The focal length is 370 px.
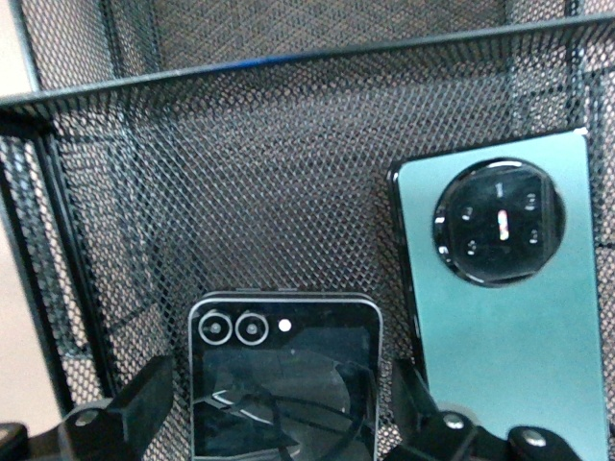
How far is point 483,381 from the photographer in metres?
0.14

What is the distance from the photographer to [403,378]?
0.428ft

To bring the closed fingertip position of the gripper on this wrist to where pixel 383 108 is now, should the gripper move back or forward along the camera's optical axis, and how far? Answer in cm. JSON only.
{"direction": "forward", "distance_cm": 9.5}

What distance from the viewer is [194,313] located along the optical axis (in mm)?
141

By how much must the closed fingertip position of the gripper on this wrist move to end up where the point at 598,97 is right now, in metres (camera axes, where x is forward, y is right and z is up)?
(0.020, 0.155, 0.127)

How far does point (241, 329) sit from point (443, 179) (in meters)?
0.09

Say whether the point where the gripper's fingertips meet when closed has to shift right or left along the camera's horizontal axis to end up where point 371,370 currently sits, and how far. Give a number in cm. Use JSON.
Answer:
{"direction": "right", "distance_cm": 3.5}

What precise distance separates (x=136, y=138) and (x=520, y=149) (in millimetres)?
191

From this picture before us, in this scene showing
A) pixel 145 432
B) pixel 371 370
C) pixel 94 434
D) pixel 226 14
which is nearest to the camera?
pixel 94 434

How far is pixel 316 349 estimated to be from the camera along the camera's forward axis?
0.14m

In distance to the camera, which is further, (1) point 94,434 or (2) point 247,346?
(2) point 247,346

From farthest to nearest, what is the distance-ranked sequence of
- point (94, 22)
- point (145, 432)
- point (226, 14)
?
point (226, 14)
point (94, 22)
point (145, 432)

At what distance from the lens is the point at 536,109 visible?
0.733 ft

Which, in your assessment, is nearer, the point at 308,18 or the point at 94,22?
the point at 94,22

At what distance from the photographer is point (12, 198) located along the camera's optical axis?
0.389 ft

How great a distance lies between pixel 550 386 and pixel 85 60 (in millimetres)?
240

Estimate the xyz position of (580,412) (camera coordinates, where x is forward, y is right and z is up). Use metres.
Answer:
(0.146, 0.107, -0.071)

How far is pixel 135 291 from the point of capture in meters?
0.18

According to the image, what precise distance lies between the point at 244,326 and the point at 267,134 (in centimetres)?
15.6

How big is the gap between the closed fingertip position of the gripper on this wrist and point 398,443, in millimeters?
108

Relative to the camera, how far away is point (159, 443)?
0.18 metres

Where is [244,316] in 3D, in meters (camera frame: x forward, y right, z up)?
(0.142, -0.025, -0.032)

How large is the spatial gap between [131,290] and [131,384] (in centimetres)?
6.5

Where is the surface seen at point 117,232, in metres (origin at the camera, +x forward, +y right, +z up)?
(0.171, -0.089, 0.000)

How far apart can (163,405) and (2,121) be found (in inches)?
4.40

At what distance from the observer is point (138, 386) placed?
0.407 feet

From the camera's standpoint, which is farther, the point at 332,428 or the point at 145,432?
the point at 332,428
